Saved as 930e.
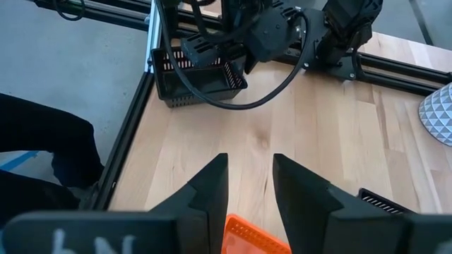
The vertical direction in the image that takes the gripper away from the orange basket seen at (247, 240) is up.
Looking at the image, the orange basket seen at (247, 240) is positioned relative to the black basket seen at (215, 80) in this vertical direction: down.
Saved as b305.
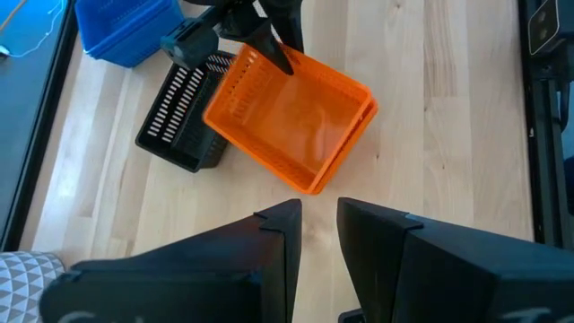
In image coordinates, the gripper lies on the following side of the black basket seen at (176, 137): right.
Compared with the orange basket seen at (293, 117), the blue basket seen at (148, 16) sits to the left in the photo.
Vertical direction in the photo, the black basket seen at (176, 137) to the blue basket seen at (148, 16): up.
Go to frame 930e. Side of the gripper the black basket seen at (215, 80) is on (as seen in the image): left
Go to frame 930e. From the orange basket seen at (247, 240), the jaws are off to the left as seen in the photo.
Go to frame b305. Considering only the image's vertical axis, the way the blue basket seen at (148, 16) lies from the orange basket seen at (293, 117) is up.
